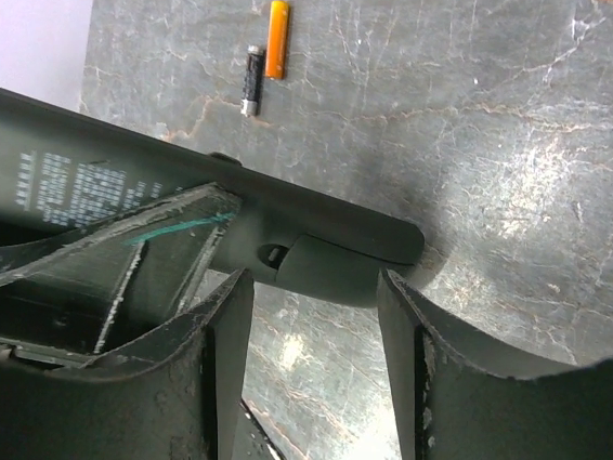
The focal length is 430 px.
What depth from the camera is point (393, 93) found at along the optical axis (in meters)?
0.201

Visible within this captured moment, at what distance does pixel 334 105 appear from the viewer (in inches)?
8.96

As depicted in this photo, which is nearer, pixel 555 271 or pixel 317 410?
pixel 555 271

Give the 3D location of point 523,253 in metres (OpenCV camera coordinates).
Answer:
(0.085, 0.009, 0.162)

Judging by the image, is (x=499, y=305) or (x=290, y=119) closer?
(x=499, y=305)

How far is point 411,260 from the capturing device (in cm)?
18.2

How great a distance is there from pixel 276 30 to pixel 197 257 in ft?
0.518

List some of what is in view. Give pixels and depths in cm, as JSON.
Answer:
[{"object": "remote control", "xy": [333, 250], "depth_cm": 16.7}]

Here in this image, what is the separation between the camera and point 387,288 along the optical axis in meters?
0.127

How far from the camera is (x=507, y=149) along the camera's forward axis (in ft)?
0.539

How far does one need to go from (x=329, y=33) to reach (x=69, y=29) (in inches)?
17.43

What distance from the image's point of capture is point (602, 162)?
14.2 cm

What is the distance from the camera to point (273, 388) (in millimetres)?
280

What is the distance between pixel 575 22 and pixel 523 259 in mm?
88

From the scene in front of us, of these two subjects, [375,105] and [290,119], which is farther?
[290,119]

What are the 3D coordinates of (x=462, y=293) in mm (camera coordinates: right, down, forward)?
(68, 28, 181)

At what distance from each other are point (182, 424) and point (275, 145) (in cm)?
21.1

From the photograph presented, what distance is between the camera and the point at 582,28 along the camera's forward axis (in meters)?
0.144
